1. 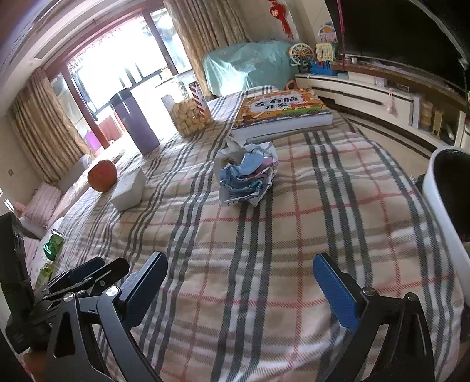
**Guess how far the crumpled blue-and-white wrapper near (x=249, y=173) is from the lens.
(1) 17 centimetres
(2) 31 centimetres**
1

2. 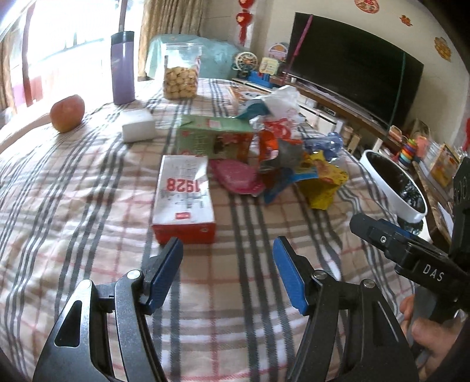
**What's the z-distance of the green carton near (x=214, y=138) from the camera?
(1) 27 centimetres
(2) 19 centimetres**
2

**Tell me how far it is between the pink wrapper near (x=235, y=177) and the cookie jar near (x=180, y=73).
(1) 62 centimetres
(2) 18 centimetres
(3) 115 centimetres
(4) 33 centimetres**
4

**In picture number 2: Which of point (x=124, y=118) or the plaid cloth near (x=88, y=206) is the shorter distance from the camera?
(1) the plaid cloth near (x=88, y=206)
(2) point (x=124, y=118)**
1

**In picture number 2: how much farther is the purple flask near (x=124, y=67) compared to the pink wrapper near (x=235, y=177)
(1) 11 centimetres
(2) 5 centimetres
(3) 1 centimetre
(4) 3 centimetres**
1

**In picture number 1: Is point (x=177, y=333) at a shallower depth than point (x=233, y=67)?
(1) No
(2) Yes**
2

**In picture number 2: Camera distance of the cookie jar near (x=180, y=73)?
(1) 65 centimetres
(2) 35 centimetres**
2

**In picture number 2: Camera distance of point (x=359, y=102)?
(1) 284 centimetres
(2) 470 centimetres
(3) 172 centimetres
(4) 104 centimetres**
4

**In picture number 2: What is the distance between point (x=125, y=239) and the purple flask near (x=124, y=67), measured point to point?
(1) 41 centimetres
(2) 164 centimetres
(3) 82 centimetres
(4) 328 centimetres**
1

